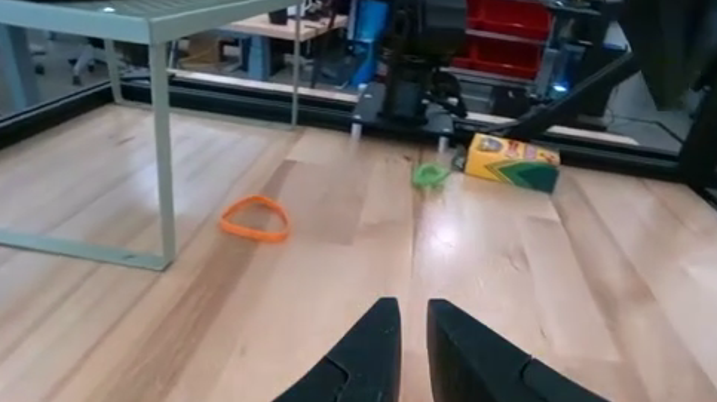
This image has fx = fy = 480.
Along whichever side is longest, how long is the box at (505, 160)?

9.5 cm

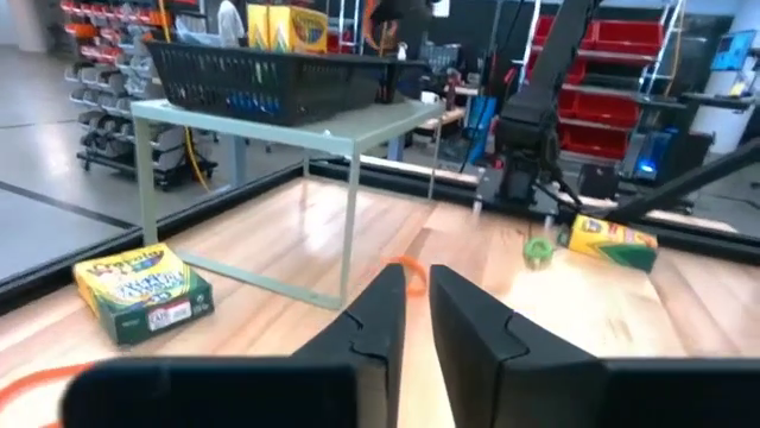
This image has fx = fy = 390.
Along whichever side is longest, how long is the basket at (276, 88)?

23.3 cm

